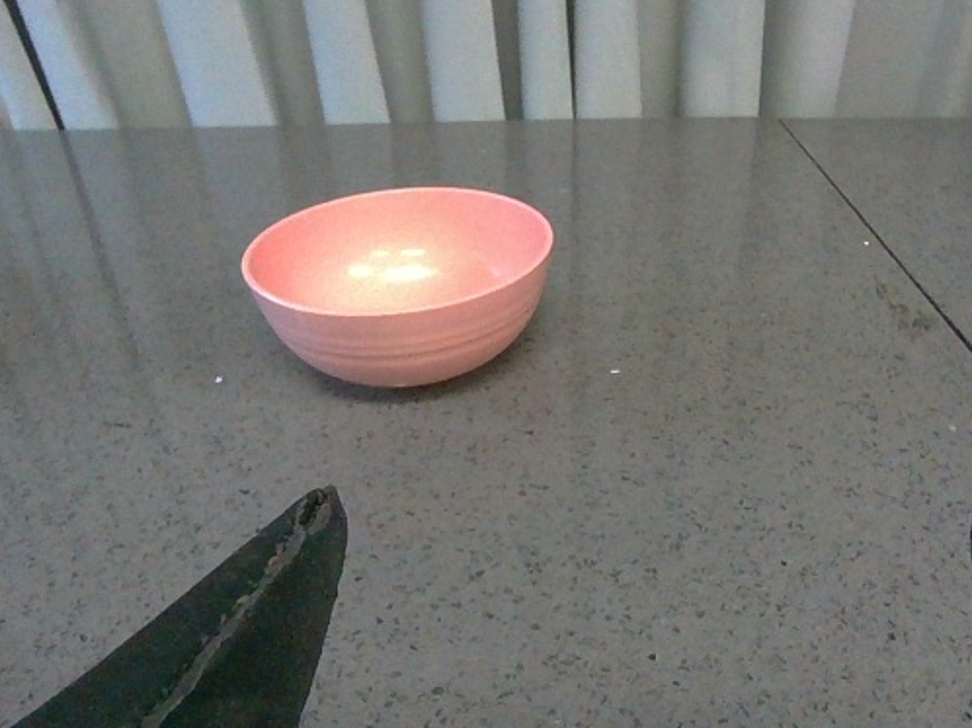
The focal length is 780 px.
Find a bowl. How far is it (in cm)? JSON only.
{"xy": [401, 285], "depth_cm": 40.9}
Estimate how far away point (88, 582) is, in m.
0.248
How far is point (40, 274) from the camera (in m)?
0.452
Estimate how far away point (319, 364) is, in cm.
32.0
